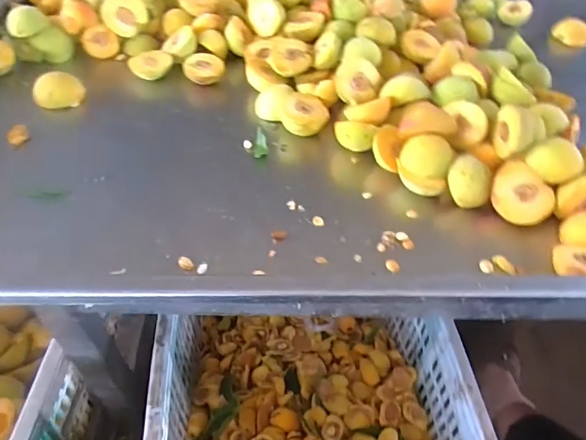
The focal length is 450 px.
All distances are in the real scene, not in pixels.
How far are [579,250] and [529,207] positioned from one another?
71mm

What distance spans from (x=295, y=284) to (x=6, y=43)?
0.610 m

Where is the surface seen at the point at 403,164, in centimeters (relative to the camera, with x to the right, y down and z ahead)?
(13.2, -6.7, 54.3)

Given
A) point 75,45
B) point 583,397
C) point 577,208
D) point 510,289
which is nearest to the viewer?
point 510,289

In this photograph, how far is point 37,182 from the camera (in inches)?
20.66

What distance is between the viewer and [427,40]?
699 mm

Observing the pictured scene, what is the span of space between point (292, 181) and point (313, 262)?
0.432 feet

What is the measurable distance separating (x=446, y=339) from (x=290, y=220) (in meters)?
0.247

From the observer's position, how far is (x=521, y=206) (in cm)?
50.7

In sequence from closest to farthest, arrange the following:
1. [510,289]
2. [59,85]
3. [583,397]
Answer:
[510,289]
[59,85]
[583,397]

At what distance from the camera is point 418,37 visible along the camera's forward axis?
2.296ft

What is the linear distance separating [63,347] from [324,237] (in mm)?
322

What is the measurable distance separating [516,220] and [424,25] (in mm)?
429

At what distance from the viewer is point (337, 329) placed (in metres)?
0.744

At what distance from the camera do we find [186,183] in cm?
54.5

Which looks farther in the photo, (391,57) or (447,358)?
(391,57)

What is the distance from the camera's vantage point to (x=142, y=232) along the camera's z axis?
0.491 metres

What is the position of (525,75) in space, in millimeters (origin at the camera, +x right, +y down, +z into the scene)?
(367, -228, 716)

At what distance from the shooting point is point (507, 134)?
518 millimetres

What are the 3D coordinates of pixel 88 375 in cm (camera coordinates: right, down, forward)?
(-25.7, 19.5, 57.1)

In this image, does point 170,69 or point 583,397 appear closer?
point 170,69

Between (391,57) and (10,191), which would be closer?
(10,191)

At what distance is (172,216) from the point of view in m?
0.509
